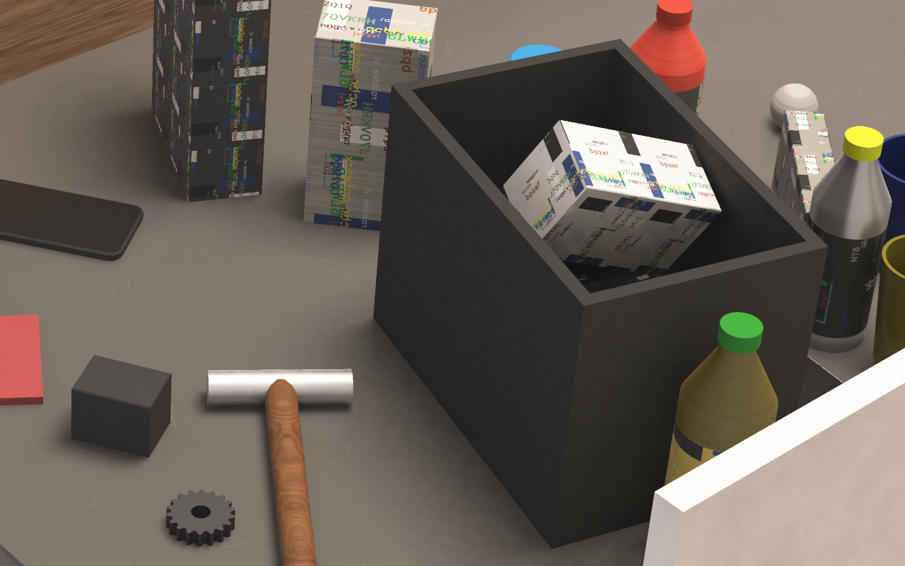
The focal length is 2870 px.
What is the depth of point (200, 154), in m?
2.386
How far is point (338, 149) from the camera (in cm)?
235.6
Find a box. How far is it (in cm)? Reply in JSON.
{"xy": [359, 103], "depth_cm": 232.8}
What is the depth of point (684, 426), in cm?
200.6
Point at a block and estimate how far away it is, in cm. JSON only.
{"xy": [121, 406], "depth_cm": 211.6}
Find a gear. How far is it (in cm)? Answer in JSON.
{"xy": [196, 509], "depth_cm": 208.2}
